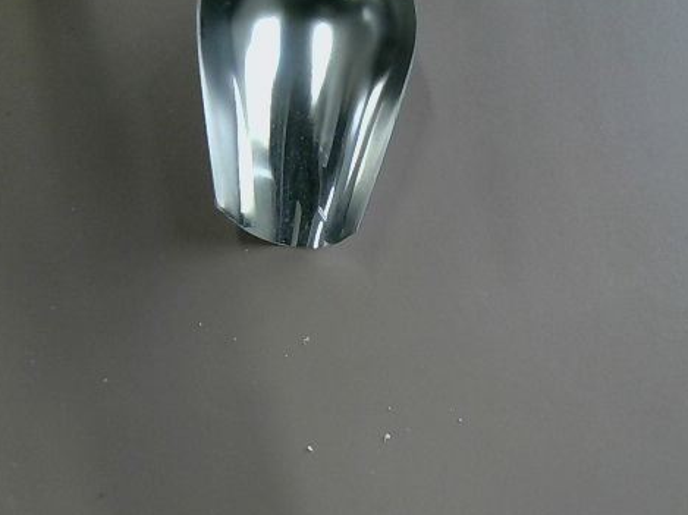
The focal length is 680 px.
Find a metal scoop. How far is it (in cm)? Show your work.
Location: (307, 38)
Edge pixels: (204, 102), (399, 102)
Size in the image = 399 - 204 = 195 px
True size ≈ 8.6 cm
Distance from the camera = focal length · true size / size in the image = 680 · 8.6 / 195 = 30.0 cm
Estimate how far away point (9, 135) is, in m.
0.327
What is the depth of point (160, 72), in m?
0.330
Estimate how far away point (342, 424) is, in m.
0.341
